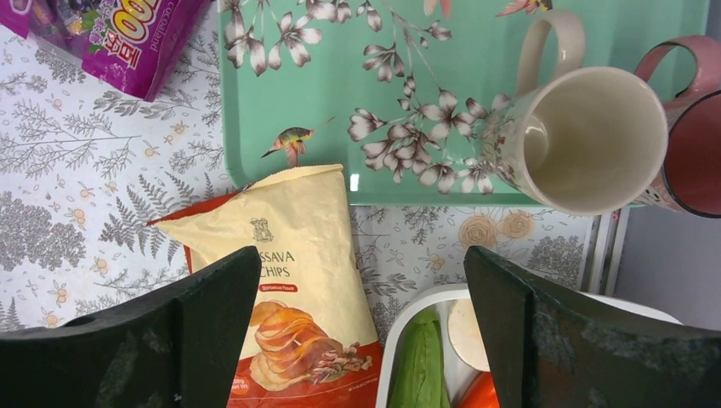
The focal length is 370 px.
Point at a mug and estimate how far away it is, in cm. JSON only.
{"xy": [576, 139], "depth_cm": 30.5}
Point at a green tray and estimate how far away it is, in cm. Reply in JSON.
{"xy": [286, 98], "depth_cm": 36.6}
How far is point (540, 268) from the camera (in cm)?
38.6
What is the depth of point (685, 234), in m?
0.347
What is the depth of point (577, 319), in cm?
7.5
